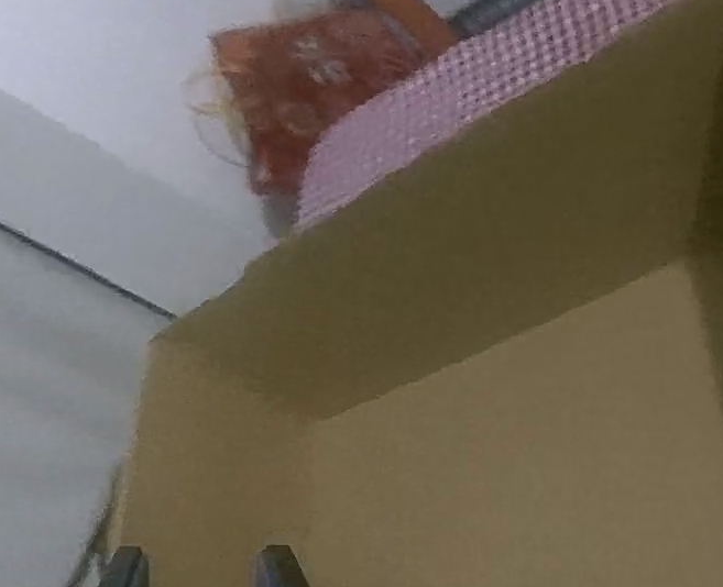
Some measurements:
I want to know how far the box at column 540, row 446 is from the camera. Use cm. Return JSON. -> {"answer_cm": 33.8}
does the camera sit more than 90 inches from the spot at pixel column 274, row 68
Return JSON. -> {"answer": false}
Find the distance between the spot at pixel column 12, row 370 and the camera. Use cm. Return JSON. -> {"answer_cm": 122.7}
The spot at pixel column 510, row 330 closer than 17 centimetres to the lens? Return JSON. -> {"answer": false}
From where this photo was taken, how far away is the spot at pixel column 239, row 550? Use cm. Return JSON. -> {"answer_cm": 38.6}
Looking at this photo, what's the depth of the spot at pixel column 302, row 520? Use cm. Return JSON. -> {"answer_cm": 42.1}
